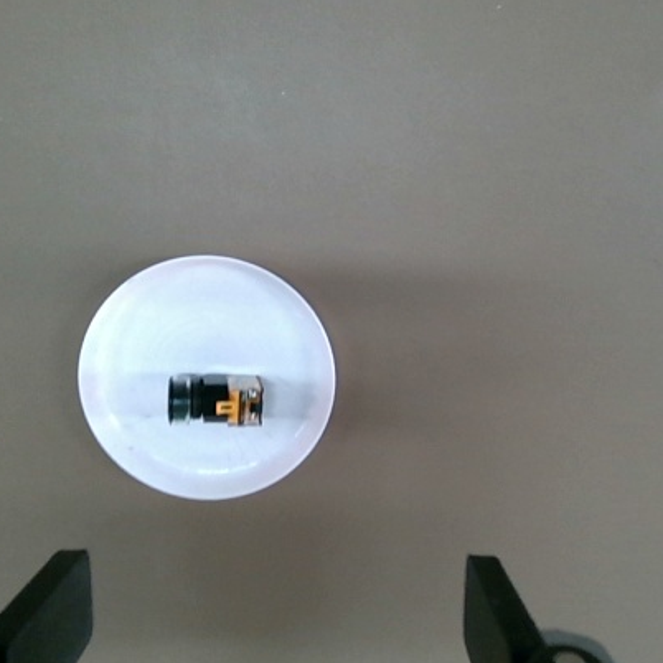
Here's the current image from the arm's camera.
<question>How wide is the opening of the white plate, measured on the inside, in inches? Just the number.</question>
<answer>7</answer>
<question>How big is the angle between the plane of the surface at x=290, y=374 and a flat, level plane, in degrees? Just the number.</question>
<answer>3</answer>
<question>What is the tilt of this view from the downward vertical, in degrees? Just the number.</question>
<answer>13</answer>
